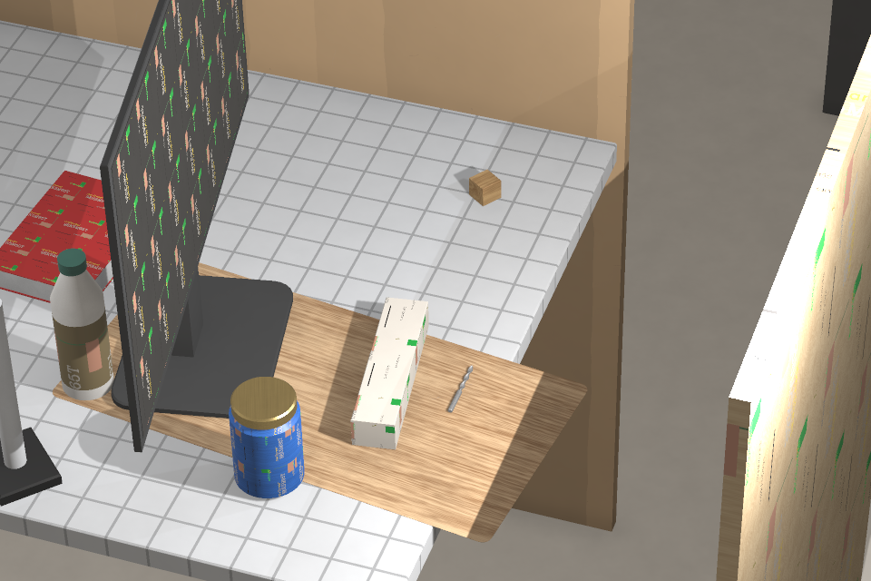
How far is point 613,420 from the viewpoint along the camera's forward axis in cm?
370.2

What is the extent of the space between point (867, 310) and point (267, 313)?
67.3 cm

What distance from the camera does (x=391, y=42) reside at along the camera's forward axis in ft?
11.221

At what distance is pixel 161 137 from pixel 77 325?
0.955ft

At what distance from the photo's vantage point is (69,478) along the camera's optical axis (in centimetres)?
299.2

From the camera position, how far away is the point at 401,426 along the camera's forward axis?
9.969 feet

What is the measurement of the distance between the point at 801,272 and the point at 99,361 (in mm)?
825

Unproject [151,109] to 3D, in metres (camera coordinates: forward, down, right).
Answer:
(2.759, -0.175, -0.276)

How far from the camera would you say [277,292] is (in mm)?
3194

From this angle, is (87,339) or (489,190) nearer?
(87,339)

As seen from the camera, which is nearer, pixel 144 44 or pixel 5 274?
pixel 144 44

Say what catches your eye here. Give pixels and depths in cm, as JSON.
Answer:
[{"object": "monitor", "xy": [172, 220], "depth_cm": 290.1}, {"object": "block", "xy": [484, 187], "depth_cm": 330.2}]

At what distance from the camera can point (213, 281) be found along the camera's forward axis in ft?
10.531

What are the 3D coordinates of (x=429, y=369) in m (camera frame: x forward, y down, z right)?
(3.109, 0.087, -0.006)

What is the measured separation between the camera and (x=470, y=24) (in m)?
3.363

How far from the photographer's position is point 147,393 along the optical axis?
2.841m

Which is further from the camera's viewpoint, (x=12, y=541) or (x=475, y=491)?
(x=12, y=541)

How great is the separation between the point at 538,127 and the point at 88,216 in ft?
1.827
